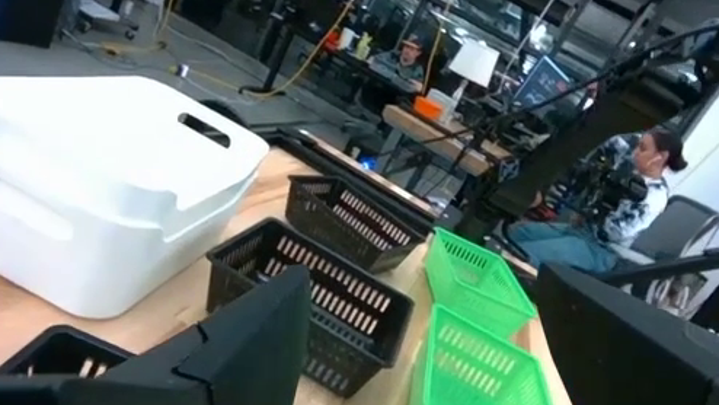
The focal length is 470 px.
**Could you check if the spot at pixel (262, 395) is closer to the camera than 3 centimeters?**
no

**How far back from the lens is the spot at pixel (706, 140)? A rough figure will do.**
~323 centimeters

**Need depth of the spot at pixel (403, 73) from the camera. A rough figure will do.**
~337 centimeters

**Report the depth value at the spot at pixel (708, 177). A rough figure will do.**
~321 centimeters

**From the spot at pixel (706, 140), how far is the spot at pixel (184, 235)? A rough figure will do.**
~393 centimeters

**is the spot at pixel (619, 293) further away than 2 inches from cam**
yes

